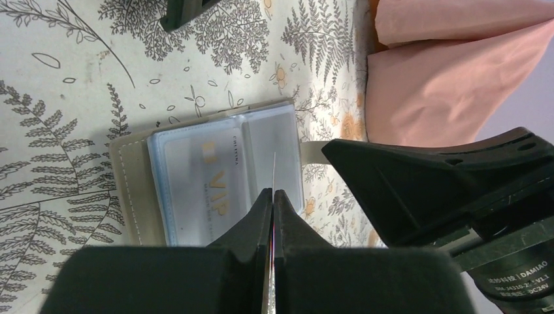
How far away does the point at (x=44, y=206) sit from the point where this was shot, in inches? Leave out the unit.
4.3
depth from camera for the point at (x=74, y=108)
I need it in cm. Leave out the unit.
11.3
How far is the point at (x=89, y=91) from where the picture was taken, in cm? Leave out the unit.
11.8
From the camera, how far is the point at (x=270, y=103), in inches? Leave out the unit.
8.5
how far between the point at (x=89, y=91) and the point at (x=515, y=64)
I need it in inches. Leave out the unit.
15.5
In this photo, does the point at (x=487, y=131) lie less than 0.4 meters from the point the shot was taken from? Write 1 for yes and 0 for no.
0
